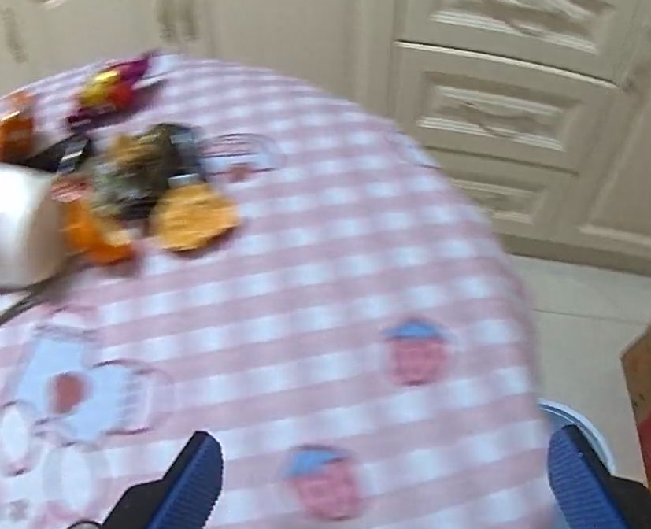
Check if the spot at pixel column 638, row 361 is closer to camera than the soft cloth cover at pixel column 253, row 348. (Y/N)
N
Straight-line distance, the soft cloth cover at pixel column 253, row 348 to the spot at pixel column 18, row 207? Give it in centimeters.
12.9 cm
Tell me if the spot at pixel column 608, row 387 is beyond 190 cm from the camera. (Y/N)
N
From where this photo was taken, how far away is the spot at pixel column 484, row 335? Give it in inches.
7.8 in
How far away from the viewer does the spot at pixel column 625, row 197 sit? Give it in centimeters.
91.8 cm
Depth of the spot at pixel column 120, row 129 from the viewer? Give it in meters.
0.310 m
